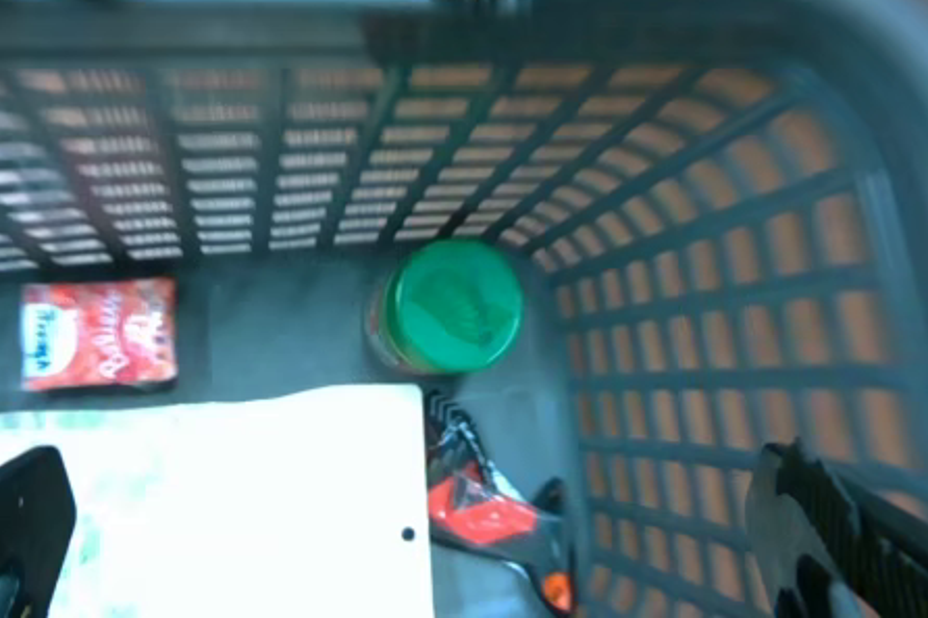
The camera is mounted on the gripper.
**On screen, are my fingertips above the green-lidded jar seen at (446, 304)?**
no

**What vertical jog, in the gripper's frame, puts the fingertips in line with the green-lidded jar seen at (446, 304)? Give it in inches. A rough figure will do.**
4 in down

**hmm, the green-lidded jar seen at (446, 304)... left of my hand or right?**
right

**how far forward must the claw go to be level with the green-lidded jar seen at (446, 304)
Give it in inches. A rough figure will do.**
~8 in

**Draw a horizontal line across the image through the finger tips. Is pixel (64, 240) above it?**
yes

